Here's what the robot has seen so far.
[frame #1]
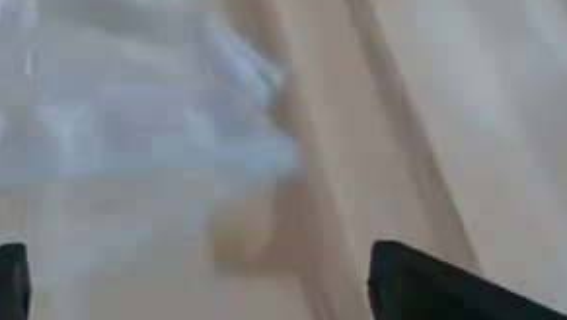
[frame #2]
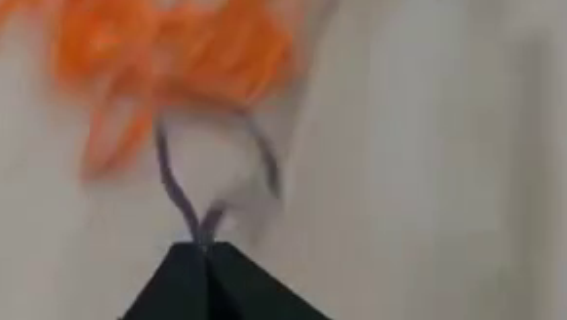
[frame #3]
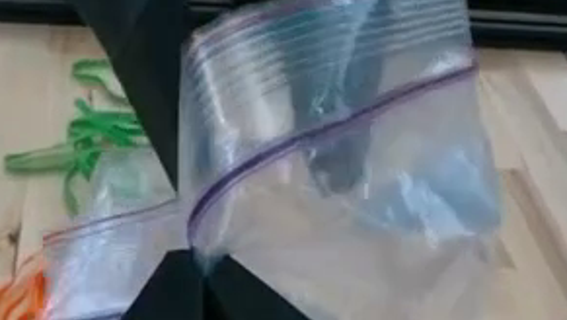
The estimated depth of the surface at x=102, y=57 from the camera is 47 cm.
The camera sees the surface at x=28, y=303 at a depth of 32 cm.
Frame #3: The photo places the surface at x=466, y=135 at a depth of 14 cm.
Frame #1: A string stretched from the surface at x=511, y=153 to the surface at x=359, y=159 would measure 7 cm.
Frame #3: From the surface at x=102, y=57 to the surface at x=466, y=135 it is 38 cm.
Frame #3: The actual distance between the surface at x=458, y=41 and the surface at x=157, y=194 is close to 29 cm.
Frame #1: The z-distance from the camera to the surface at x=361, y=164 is 22 cm.
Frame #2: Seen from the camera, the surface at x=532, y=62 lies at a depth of 32 cm.
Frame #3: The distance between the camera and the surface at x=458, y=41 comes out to 14 cm.
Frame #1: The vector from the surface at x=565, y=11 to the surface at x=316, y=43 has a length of 15 cm.
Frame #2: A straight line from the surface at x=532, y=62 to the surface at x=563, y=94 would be 2 cm long.
